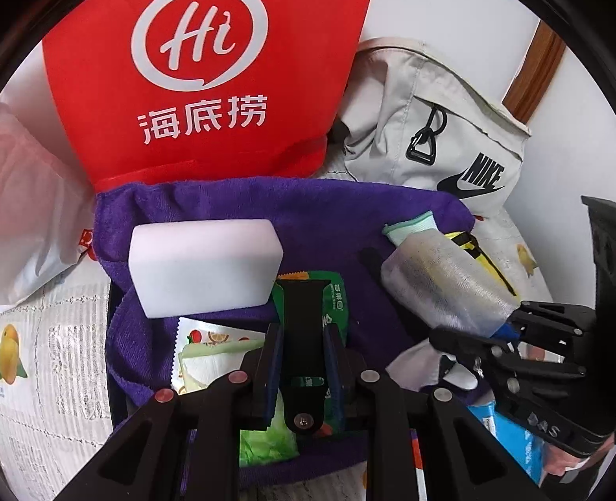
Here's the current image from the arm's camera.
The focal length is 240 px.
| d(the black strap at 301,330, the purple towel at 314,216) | 0.118 meters. |
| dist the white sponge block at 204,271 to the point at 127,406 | 0.100 meters. |
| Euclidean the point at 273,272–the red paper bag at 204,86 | 0.134 meters. |
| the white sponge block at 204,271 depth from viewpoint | 0.116 meters. |
